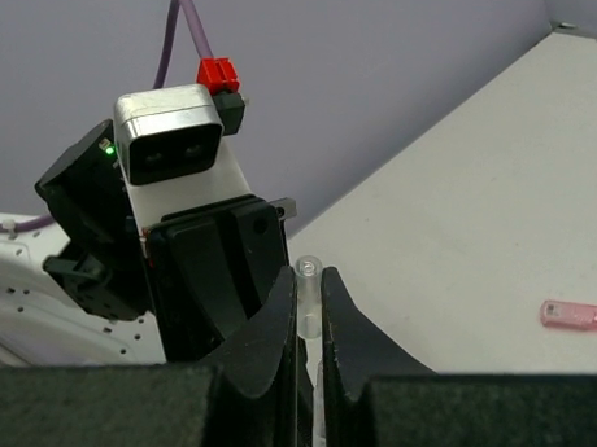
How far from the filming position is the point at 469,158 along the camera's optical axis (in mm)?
727

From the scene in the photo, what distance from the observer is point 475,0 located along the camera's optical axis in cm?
81.2

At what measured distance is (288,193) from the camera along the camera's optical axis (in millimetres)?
824

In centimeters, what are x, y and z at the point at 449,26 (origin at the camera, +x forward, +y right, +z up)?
(81.1, 24.7, 32.2)

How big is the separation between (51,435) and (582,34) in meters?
0.990

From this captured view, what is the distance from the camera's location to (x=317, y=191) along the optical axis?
0.845 meters

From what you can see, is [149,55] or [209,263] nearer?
[209,263]

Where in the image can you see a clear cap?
[308,276]

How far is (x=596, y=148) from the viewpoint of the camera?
0.624m

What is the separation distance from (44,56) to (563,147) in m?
0.659

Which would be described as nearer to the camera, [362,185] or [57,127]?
[57,127]

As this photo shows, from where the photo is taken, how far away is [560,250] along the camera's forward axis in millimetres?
551

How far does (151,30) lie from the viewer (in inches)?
25.11

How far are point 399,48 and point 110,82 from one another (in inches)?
17.07

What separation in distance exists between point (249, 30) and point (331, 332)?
661 millimetres

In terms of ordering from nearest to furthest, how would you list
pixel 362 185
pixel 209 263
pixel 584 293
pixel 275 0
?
pixel 209 263 → pixel 584 293 → pixel 275 0 → pixel 362 185

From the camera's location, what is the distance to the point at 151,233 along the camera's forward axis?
0.755 feet

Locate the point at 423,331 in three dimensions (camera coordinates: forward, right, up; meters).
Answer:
(0.569, 0.140, -0.120)
